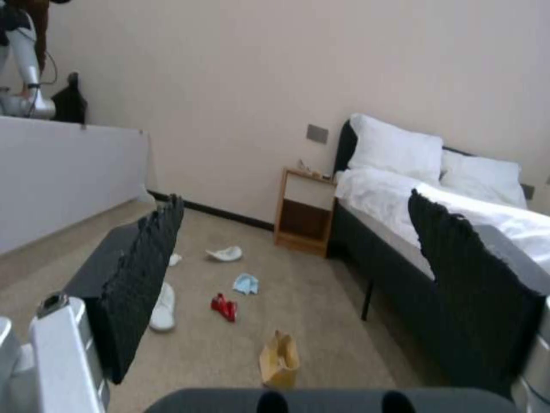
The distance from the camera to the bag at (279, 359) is 95.0 cm.
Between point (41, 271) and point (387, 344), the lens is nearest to point (41, 271).
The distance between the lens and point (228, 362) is 92.3 cm.
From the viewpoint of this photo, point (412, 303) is 110.0 cm away.
